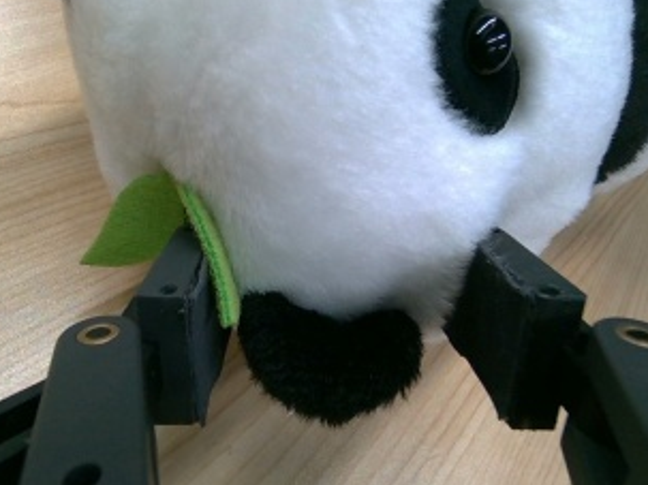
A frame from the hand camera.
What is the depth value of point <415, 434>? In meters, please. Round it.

Around 0.14 m.

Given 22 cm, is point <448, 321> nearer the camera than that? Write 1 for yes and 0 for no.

1

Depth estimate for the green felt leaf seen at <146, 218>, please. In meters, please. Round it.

0.10 m from the camera.

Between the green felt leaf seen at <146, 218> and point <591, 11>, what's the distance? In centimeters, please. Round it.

Best guess: 9 cm.

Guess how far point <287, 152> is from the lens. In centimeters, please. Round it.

8 cm.

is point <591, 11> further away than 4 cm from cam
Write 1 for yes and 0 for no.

1

